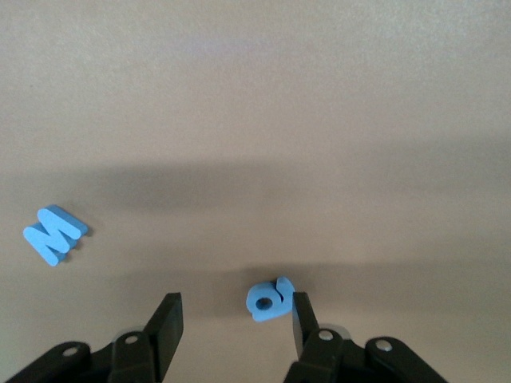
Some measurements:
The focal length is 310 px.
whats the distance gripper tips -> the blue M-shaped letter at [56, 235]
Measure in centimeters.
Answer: 13.9 cm
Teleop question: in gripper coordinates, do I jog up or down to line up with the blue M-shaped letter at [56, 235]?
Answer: up
